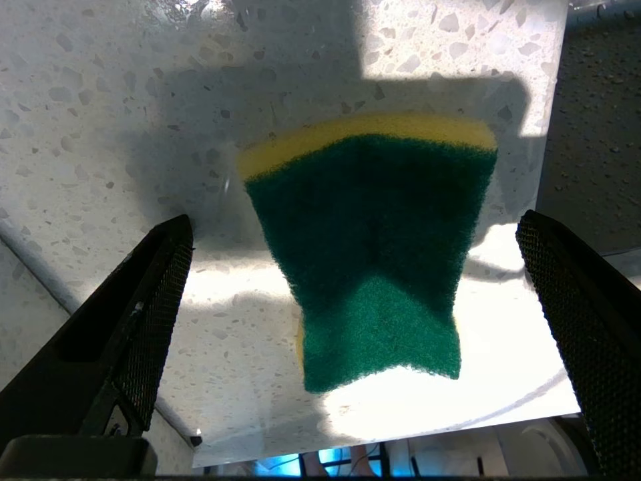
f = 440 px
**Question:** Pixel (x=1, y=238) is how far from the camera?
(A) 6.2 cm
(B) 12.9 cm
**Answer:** (B)

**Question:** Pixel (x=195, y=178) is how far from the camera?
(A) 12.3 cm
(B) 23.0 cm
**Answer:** (A)

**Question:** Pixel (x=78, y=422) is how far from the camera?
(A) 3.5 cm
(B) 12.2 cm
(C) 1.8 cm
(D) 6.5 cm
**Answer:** (D)

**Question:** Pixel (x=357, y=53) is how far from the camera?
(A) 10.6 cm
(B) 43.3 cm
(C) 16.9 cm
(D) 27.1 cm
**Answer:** (A)

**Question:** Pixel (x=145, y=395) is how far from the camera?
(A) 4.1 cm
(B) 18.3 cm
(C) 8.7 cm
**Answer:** (C)

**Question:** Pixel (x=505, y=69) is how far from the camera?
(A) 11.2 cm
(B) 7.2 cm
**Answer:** (A)

